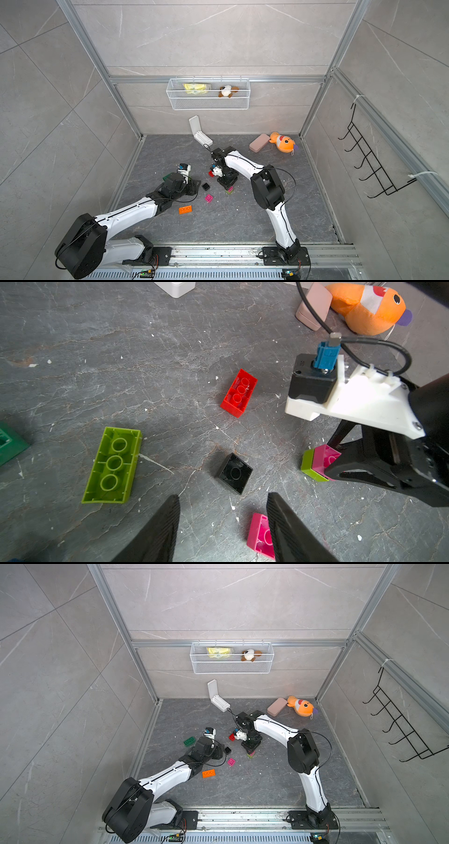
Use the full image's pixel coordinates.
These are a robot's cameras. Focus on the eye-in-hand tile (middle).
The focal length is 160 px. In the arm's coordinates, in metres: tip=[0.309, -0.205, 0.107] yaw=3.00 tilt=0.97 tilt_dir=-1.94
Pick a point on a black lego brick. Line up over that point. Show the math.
Black lego brick: at (235, 473)
Going straight down, the gripper lands at: (198, 502)
Error right in the picture ≈ 0.038 m
Error up in the picture ≈ 0.028 m
Picture right, in the arm's axes = (cos(yaw), sin(yaw)) = (cos(3.00), sin(3.00)) = (-0.990, 0.141)
Picture up, in the arm's axes = (-sin(yaw), cos(yaw)) = (-0.141, -0.990)
Move = error right × picture right + error up × picture up = 0.038 × (-0.990, 0.141) + 0.028 × (-0.141, -0.990) = (-0.042, -0.022) m
New position = tip + move = (0.309, -0.205) + (-0.042, -0.022) = (0.267, -0.227) m
Length of the move = √((-0.042)² + (-0.022)²) = 0.047 m
Lined up before the move (within 0.02 m)? 0.047 ≥ 0.02, so no
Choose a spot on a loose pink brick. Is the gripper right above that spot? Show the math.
Loose pink brick: at (259, 537)
Going straight down, the gripper lands at: (198, 502)
Error right in the picture ≈ 0.065 m
Error up in the picture ≈ -0.031 m
Picture right, in the arm's axes = (cos(yaw), sin(yaw)) = (cos(3.00), sin(3.00)) = (-0.990, 0.141)
Picture up, in the arm's axes = (-sin(yaw), cos(yaw)) = (-0.141, -0.990)
Move = error right × picture right + error up × picture up = 0.065 × (-0.990, 0.141) + (-0.031) × (-0.141, -0.990) = (-0.060, 0.040) m
New position = tip + move = (0.309, -0.205) + (-0.060, 0.040) = (0.249, -0.165) m
Length of the move = √((-0.060)² + 0.040²) = 0.072 m
Lined up (within 0.02 m)? 0.072 ≥ 0.02, so no
